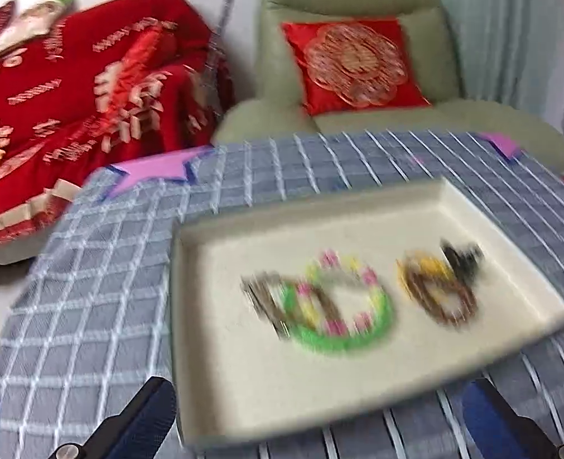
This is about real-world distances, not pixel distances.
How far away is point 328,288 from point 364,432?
11.5 cm

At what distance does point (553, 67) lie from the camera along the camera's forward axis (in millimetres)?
806

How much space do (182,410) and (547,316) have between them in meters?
0.279

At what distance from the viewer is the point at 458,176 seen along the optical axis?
0.411 m

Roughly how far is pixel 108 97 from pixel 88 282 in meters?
1.263

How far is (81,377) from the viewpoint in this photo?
21.2cm

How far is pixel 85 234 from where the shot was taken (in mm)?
364

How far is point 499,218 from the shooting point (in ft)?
1.084

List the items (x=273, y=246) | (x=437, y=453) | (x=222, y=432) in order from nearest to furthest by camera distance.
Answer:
1. (x=437, y=453)
2. (x=222, y=432)
3. (x=273, y=246)

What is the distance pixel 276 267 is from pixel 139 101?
716 mm

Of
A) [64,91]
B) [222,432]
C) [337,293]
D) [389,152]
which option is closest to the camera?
[222,432]

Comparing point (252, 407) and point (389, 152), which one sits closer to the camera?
point (252, 407)

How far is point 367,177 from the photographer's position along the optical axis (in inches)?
16.16

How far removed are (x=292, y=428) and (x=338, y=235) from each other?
0.608 ft

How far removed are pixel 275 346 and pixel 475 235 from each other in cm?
22.4

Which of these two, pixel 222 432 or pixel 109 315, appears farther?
pixel 109 315

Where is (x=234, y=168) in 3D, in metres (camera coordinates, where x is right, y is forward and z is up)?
(-0.065, 0.455, 0.083)

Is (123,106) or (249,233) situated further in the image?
(123,106)

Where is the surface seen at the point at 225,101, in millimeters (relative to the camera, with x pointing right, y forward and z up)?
(-246, 1375, 543)

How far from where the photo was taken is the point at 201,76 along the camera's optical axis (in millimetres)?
949

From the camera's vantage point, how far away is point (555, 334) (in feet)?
0.662

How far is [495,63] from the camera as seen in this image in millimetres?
998

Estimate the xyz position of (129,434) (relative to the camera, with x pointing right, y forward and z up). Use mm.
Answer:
(-41, 72, -51)
